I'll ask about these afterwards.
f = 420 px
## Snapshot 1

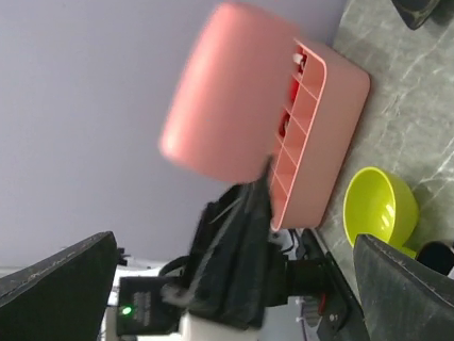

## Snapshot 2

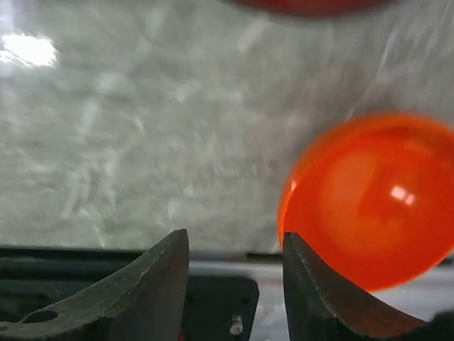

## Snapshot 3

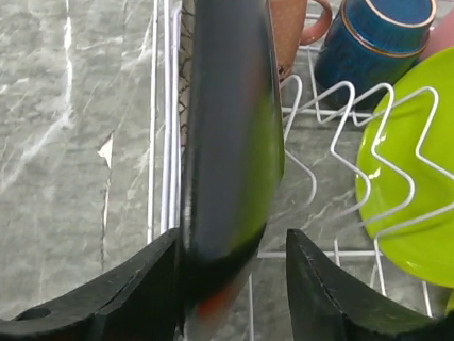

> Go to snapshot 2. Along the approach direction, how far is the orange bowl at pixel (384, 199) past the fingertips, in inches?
The orange bowl at pixel (384, 199): 3.1 inches.
